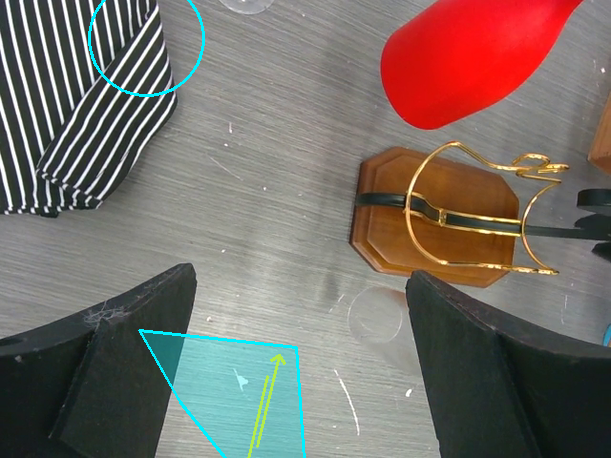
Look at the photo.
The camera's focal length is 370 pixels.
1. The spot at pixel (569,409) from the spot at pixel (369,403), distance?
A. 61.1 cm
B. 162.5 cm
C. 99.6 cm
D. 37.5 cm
D
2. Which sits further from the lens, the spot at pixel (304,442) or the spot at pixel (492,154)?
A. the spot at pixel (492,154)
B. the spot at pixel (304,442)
A
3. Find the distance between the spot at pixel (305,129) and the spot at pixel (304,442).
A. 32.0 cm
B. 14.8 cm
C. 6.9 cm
A
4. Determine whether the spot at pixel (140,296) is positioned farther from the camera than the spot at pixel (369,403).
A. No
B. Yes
A
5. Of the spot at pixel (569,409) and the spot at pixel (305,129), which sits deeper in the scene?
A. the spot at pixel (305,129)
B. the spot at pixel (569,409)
A
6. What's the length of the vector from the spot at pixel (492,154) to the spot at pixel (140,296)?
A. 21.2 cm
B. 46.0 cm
B
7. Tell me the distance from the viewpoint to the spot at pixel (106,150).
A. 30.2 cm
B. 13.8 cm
A
